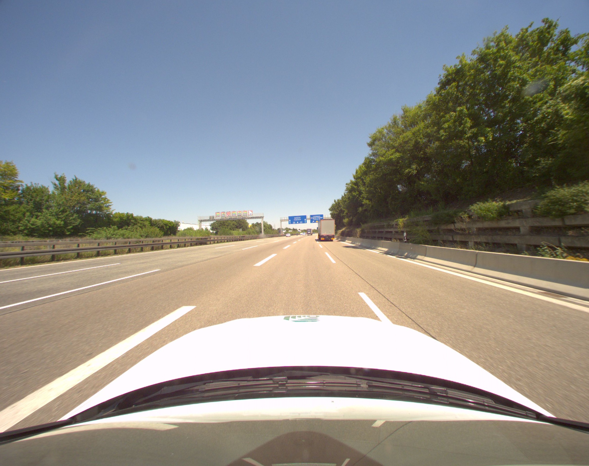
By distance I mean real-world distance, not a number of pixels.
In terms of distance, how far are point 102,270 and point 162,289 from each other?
613 centimetres

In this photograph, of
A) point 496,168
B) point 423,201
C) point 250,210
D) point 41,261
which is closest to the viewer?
point 496,168

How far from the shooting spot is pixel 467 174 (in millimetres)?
13479

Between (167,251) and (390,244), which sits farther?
(167,251)

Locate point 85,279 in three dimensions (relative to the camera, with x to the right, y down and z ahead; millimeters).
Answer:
(-7444, 1634, 7681)

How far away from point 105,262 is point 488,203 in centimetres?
1909

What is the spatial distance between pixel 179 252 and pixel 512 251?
2058cm

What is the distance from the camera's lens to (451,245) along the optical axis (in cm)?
1161

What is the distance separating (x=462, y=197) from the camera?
1384 cm

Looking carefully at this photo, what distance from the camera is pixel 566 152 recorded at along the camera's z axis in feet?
25.8

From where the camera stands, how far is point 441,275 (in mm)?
7651

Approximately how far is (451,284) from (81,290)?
10552 mm

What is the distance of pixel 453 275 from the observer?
7744 millimetres

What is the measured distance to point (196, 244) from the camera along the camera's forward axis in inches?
1136

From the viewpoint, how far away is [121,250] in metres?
18.1

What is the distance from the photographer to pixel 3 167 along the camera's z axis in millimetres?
29744

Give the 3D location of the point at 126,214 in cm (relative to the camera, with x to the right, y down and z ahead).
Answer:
(-3617, -369, 4637)

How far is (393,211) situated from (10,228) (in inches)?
1915

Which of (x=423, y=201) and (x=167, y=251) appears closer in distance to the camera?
(x=423, y=201)

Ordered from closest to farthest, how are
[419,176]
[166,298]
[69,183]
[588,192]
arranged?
[166,298]
[588,192]
[419,176]
[69,183]

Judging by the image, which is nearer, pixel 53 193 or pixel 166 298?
pixel 166 298

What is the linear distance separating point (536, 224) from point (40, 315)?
13.5 m

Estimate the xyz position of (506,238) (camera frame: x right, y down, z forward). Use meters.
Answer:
(7.94, 0.25, 8.42)
